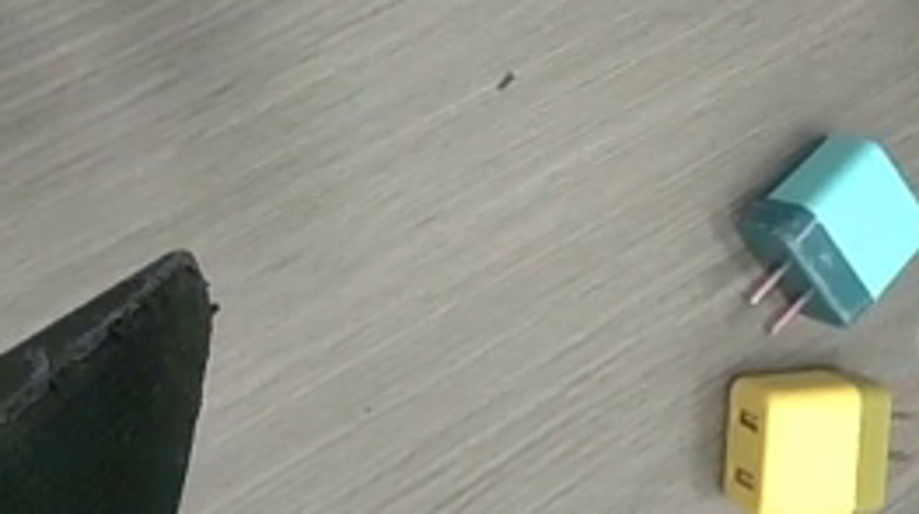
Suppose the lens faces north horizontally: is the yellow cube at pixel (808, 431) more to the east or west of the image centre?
east
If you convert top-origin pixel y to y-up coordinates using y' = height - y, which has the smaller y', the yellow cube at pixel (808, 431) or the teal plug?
the yellow cube
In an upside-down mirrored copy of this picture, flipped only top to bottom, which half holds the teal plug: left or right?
right
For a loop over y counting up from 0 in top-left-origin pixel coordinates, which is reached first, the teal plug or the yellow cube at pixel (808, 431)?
the teal plug
